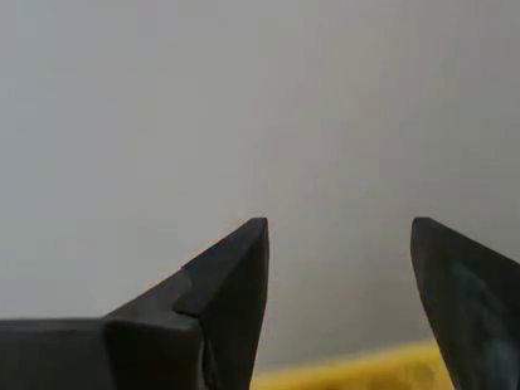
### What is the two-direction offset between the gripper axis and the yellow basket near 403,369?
right by 1.1 in, then down by 2.7 in

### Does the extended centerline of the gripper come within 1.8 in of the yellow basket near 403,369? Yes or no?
no

